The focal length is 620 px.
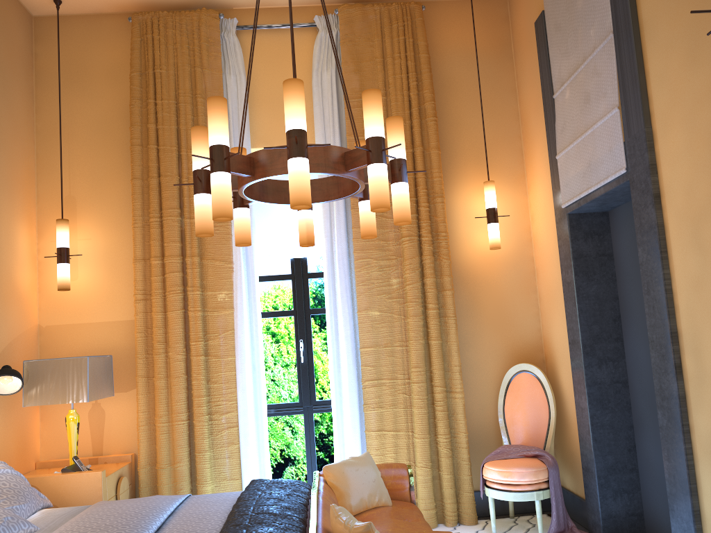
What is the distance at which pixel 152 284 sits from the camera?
181 inches

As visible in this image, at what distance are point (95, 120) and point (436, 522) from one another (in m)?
4.07

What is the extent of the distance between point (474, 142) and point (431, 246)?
1.01 metres

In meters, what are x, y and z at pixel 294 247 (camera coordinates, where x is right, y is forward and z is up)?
(-0.51, 5.10, 0.27)

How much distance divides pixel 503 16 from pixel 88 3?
133 inches

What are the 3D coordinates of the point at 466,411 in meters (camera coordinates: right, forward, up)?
(0.87, 4.81, -1.03)

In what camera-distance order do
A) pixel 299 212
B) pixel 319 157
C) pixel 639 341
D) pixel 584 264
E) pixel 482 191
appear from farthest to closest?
pixel 482 191
pixel 584 264
pixel 639 341
pixel 299 212
pixel 319 157

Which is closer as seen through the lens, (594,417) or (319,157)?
(319,157)

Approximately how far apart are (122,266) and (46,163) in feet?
3.36

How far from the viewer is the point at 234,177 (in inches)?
117

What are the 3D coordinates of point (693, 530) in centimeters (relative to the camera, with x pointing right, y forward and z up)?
(162, 294, -120)

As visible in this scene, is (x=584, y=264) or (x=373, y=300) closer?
(x=584, y=264)

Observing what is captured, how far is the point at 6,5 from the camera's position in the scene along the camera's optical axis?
14.9ft

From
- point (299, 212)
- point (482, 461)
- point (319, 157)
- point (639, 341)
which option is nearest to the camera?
point (319, 157)

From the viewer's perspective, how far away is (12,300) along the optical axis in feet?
14.2

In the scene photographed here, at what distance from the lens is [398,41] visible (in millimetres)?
4905

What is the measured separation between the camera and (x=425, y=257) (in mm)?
4701

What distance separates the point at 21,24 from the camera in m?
4.77

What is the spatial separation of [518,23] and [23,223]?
4.16 meters

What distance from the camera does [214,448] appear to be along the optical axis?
14.9ft

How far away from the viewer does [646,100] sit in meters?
3.16

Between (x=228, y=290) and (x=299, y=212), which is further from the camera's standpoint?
(x=228, y=290)

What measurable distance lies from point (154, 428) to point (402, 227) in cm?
238
